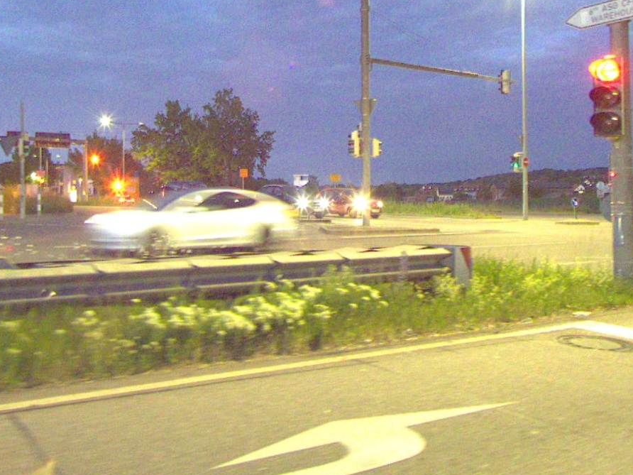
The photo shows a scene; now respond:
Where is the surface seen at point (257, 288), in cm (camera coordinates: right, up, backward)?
(-63, -51, -733)

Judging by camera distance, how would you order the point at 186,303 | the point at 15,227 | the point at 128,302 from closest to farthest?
the point at 128,302 → the point at 186,303 → the point at 15,227

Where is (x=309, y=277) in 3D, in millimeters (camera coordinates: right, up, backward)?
(-104, -412, -7584)

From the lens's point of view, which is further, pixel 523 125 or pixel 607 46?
pixel 523 125

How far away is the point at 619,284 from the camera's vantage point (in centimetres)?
1052

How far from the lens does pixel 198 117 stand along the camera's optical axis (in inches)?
2763

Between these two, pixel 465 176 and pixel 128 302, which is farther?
pixel 465 176

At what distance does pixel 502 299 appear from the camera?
345 inches

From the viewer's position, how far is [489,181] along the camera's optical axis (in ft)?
30.5

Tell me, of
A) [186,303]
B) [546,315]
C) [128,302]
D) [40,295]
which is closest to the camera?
[40,295]

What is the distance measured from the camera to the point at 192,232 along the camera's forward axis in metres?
14.9

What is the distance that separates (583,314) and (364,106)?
657 inches

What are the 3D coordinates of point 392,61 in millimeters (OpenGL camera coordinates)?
(2707, 6211, -25876)

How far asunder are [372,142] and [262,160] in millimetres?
47200

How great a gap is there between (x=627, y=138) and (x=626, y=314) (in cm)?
308

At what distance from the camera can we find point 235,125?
68.4m

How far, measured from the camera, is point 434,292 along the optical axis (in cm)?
912

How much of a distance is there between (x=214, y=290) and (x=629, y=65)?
7544 mm

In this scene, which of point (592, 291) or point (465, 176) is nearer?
point (465, 176)

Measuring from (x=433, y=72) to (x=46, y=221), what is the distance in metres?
15.4

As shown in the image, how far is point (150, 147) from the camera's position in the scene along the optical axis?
3030 inches

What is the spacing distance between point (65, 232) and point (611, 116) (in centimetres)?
1484

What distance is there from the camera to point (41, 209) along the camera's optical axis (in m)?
26.0
